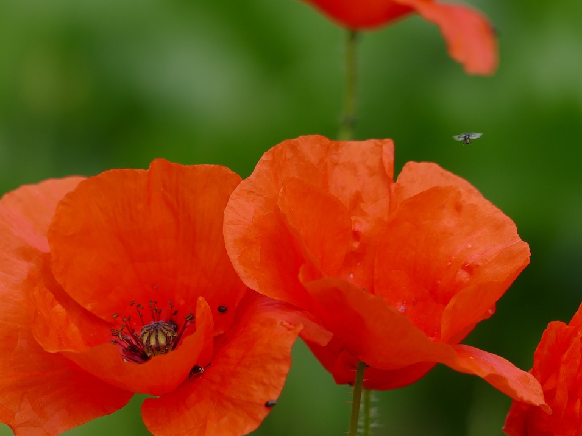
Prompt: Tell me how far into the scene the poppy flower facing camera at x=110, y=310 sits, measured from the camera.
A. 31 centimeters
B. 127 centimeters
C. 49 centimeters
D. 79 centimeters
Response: A. 31 centimeters

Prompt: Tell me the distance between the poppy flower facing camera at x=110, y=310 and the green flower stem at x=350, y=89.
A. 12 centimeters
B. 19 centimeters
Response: A. 12 centimeters

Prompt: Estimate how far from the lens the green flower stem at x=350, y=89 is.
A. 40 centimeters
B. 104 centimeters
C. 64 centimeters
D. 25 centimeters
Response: A. 40 centimeters

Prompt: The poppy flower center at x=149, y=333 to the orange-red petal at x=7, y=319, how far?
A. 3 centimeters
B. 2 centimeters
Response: A. 3 centimeters

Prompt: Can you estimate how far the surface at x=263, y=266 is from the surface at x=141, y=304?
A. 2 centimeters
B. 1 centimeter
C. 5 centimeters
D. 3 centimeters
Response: C. 5 centimeters

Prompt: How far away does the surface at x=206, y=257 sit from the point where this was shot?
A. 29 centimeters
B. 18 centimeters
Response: A. 29 centimeters

